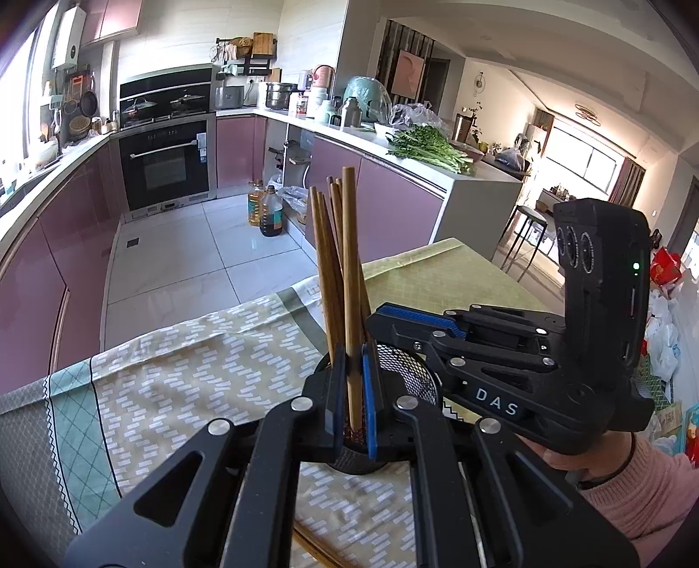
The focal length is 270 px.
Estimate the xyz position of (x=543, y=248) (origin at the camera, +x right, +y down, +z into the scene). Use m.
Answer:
(2.890, -0.518, 3.293)

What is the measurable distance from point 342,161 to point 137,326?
1277 millimetres

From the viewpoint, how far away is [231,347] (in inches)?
10.70

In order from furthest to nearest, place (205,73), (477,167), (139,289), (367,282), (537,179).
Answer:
(537,179), (205,73), (139,289), (477,167), (367,282)

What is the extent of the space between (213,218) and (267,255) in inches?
27.01

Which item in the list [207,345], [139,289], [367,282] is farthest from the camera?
[139,289]

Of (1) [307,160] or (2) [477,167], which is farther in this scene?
(1) [307,160]

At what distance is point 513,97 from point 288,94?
5.324 meters

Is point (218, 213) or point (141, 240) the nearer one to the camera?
point (141, 240)

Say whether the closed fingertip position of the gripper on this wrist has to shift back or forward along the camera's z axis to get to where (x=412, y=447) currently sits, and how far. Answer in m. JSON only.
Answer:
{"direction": "back", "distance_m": 0.063}

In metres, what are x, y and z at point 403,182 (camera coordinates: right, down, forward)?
(0.168, -0.331, 0.840)

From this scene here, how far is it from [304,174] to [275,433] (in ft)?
5.638

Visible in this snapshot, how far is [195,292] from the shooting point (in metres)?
1.277

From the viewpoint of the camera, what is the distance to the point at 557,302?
7.420 ft

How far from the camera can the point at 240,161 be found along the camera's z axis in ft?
6.605

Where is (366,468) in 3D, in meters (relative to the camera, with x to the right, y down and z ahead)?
(0.012, 0.156, 0.187)

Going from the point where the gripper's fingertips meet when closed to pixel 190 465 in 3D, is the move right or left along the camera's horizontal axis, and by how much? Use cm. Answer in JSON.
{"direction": "left", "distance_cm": 4.4}

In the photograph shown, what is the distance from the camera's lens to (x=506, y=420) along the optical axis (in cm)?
9.0

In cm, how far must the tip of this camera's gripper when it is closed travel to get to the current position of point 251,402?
16.2

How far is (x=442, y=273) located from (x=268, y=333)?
0.302m

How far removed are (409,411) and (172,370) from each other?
0.868 ft

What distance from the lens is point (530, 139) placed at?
493.6 cm

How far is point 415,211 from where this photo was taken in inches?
33.02

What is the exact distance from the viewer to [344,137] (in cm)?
100.1

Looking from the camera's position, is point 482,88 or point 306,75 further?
point 482,88

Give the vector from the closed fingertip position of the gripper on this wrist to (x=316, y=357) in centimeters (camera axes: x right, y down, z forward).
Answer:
(-3.9, 4.7, 15.5)

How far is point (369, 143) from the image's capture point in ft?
2.927
